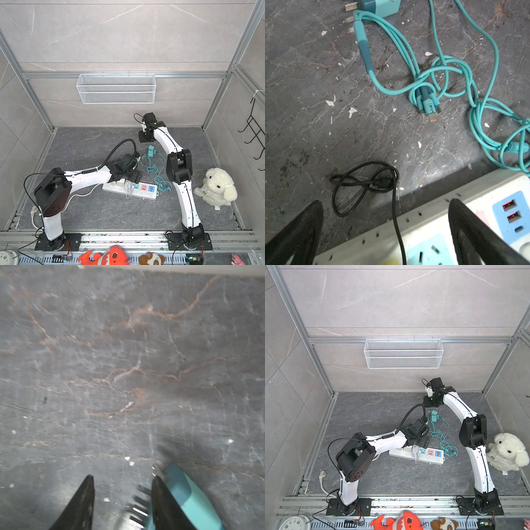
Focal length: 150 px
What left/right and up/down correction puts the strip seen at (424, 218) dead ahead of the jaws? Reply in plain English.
To line the gripper up with the strip seen at (424, 218), it should move 3.4cm to the right and 3.9cm down.
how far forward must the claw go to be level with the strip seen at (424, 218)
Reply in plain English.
Moving straight along its axis, the tool tip reaches the level of the strip seen at (424, 218) after 2.1cm.
